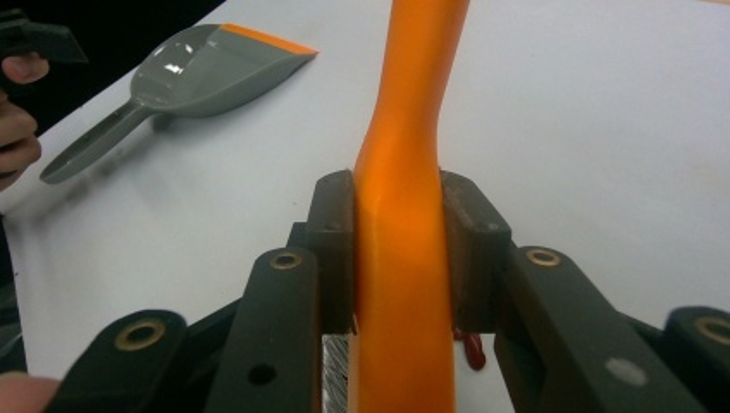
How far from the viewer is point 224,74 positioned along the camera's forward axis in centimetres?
39.4

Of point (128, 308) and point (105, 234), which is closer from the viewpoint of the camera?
point (128, 308)

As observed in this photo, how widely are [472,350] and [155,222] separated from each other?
0.846 ft

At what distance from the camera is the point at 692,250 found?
173mm

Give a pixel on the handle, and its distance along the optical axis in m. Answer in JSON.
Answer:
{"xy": [405, 250], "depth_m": 0.081}

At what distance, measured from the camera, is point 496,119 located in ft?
0.828

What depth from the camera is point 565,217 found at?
200mm

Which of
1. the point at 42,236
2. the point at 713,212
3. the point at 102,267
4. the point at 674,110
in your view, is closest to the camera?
the point at 713,212

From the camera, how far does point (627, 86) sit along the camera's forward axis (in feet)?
0.770

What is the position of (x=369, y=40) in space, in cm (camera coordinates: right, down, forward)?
(0.5, -15.6, 35.1)

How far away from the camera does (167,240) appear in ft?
0.934

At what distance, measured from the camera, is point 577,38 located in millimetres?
271

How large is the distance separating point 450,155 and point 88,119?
429mm

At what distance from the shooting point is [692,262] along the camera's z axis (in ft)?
0.559

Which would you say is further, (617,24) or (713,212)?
(617,24)

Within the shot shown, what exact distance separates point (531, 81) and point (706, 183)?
120mm

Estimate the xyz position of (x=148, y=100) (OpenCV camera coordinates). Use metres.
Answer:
(-0.210, -0.103, 0.363)

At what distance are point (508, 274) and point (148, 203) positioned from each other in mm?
323
